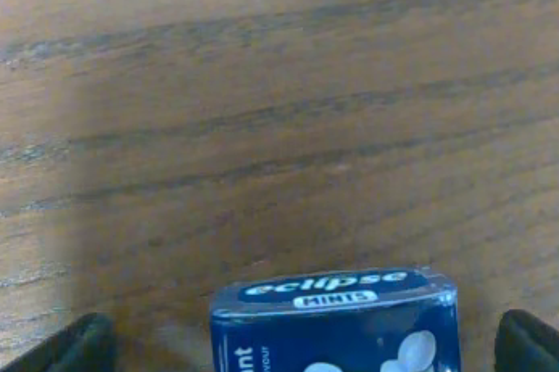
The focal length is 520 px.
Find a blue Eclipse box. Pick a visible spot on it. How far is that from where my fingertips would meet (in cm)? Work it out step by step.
Where the fingertips would meet: pixel (297, 353), depth ≈ 9.5 cm
Blue Eclipse box: pixel (337, 347), depth ≈ 7.8 cm
Ahead = object depth - fingertip depth = 7.8 - 9.5 = -1.7 cm
Right of the fingertips ≈ 0.6 cm
Down from the fingertips ≈ -0.7 cm
Total distance = sqrt(ahead^2 + right^2 + down^2) = sqrt((-1.7)^2 + 0.6^2 + (-0.7)^2) = 1.9 cm
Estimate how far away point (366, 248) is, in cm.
10.2
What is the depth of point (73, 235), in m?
0.10
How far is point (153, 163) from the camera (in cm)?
10.1
